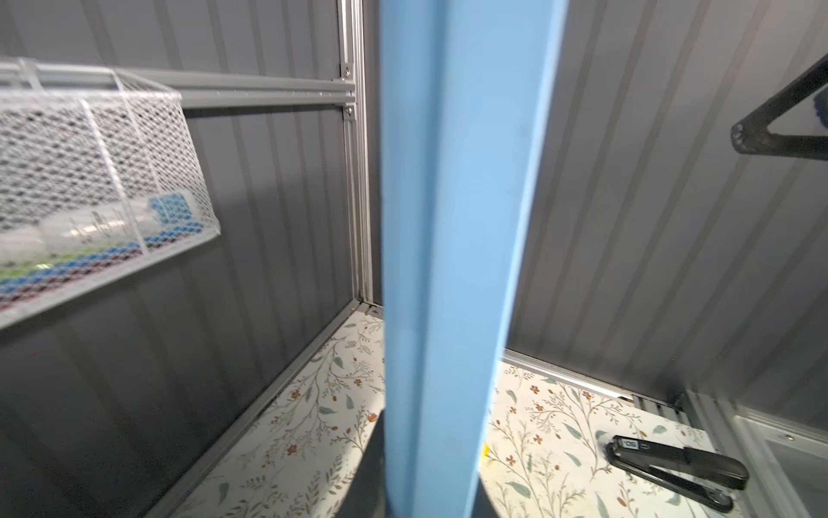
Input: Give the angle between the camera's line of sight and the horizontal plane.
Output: 29°.
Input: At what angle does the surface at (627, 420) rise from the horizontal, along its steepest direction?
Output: 0°.
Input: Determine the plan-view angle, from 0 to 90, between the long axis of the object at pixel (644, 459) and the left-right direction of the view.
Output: 25°.
